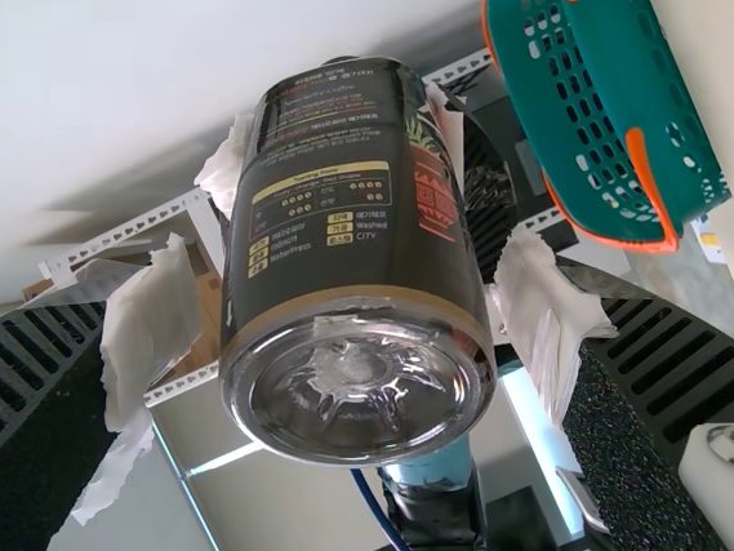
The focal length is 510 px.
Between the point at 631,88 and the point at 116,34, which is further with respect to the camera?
the point at 116,34

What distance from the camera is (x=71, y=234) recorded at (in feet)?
4.703

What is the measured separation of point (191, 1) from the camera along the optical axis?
24.44 inches

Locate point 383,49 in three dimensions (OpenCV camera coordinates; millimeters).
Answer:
(36, -484, 1075)

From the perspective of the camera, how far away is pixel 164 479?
246.4 cm

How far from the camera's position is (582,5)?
429 millimetres

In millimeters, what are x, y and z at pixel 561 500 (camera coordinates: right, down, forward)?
(967, 1115, 2484)

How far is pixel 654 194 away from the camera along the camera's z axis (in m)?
0.451

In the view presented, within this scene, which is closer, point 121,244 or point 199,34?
point 199,34

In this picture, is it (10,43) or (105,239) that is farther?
(105,239)

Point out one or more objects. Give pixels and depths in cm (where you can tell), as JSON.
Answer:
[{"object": "teal basket", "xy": [664, 103], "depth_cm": 43.7}, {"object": "bottle", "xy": [356, 245]}]

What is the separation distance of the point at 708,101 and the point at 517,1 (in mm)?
336

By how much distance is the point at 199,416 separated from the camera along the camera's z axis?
8.470 feet

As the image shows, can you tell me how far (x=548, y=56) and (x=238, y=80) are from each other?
0.537 metres

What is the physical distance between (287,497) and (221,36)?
2.368m

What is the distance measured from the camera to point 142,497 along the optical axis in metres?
2.265

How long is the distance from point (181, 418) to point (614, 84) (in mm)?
2607

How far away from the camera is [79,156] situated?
92.9cm
